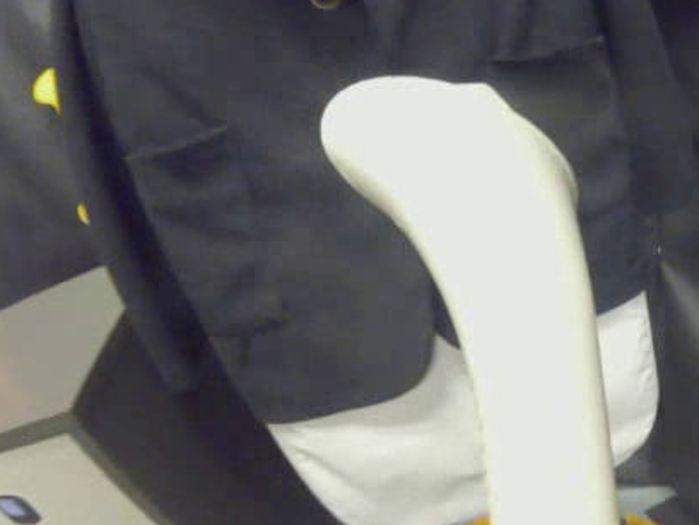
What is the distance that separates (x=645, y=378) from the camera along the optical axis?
15.87 inches

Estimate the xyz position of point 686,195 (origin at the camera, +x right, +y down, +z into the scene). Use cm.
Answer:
(28.4, -7.3, 40.9)

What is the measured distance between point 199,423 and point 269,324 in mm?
163

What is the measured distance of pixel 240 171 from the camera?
362 millimetres

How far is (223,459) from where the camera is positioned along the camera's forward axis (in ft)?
1.59

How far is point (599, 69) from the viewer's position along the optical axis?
13.79 inches

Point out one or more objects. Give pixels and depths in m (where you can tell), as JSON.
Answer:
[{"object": "grey box-shaped cabinet", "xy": [9, 484]}, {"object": "smooth white plastic garment steamer", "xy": [515, 365]}, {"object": "white undershirt", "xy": [436, 450], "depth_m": 0.415}]

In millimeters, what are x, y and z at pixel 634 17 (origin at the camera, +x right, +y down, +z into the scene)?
(205, -236, 361)

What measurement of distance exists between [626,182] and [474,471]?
0.974 ft

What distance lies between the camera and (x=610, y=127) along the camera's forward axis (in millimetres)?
361

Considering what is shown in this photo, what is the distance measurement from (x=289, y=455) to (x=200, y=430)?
0.316ft

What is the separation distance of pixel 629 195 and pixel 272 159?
26.5 centimetres

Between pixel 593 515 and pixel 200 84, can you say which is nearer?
pixel 593 515

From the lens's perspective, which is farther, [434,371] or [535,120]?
[434,371]

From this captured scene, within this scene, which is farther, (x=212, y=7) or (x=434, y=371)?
(x=434, y=371)

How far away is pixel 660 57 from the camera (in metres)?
0.38

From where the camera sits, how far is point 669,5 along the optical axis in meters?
0.54

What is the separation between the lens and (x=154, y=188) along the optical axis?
1.188ft
